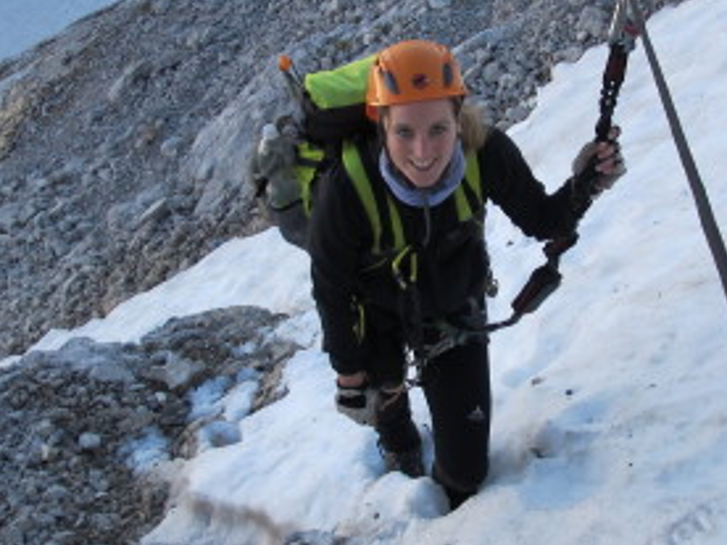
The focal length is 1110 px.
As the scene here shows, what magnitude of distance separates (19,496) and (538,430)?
2.99m

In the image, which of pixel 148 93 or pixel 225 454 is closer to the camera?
pixel 225 454

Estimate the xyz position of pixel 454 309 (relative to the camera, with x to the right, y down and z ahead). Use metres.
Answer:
(0.33, 0.13, 3.98)

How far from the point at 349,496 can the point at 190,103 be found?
31.7ft

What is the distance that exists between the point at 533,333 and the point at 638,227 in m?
1.04

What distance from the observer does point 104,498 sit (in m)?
6.18

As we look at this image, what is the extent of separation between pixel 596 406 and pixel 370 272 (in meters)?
1.31

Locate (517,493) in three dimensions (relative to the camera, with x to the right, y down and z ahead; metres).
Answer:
(0.60, 0.85, 4.24)

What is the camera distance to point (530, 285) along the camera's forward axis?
4.41m

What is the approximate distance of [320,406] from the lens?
6.03 metres

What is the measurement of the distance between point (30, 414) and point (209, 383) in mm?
1098

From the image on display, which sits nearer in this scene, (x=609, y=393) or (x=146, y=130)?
(x=609, y=393)

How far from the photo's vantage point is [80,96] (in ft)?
49.4

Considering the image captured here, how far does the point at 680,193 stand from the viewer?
6356mm

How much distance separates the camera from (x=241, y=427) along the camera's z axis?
637cm

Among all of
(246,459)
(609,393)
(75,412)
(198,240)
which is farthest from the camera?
(198,240)

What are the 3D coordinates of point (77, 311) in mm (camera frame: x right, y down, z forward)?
(-2726, 386, 10996)

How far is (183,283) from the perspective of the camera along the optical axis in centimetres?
993

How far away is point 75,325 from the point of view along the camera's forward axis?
1081 cm

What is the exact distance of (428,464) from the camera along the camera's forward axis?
15.8ft

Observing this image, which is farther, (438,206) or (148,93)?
(148,93)

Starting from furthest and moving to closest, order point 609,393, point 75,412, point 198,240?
point 198,240
point 75,412
point 609,393

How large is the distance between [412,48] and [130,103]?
38.1 ft
